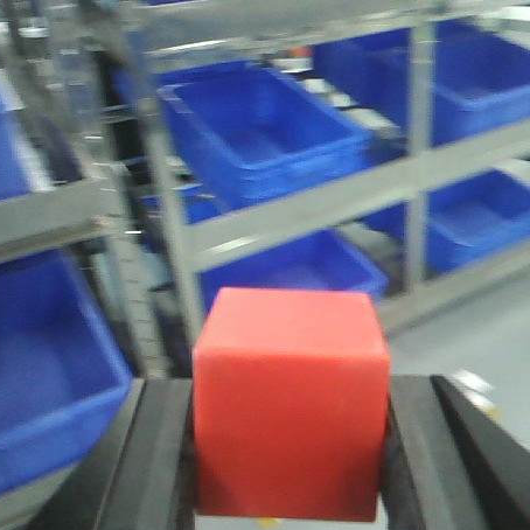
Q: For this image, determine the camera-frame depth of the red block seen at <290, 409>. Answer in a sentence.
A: The red block seen at <290, 409> lies at roughly 0.098 meters from the camera.
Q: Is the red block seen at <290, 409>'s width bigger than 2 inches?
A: no
